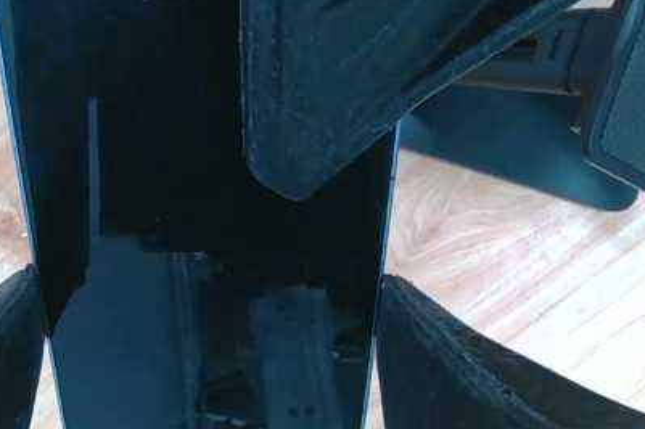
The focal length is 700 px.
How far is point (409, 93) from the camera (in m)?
0.108
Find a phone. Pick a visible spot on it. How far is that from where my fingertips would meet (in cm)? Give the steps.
Where the fingertips would meet: pixel (213, 287), depth ~ 14.9 cm
Phone: pixel (209, 278), depth ~ 14.1 cm
Forward = object depth - fingertip depth = 14.1 - 14.9 = -0.8 cm
Right of the fingertips ~ -0.1 cm
Down from the fingertips ~ -0.3 cm
Distance = sqrt(forward**2 + right**2 + down**2) = sqrt((-0.8)**2 + (-0.1)**2 + (-0.3)**2) = 0.9 cm
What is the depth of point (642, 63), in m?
0.178
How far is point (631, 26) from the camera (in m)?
0.175
